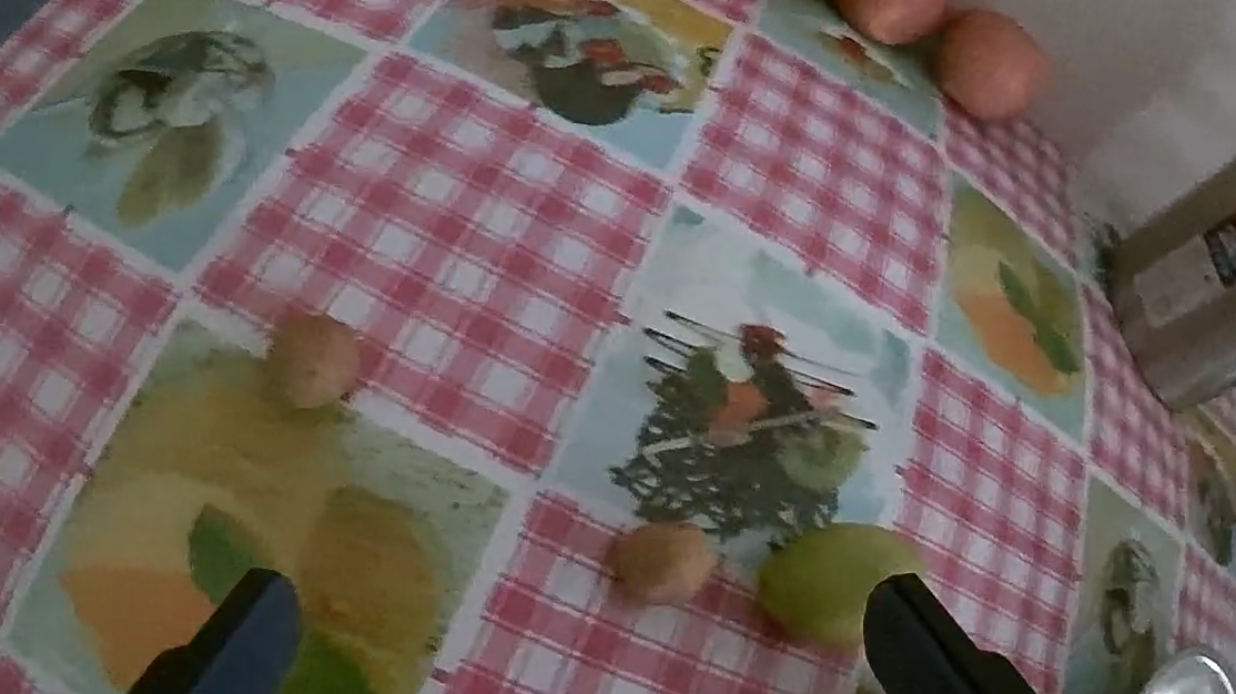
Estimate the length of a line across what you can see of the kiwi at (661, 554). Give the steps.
Real size ≈ 2.3 cm
Edge pixels: (661, 521), (661, 604)
Apparent size = 604 - 521 = 83 px
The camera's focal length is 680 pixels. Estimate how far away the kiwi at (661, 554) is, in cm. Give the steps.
Depth = focal length × real size / apparent size = 680 × 2.3 / 83 = 18.8 cm
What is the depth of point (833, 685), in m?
0.19
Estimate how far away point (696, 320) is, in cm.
22.5
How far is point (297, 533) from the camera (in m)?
0.17
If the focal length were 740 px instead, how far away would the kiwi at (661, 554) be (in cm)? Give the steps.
Depth = focal length × real size / apparent size = 740 × 2.3 / 83 = 20.5 cm
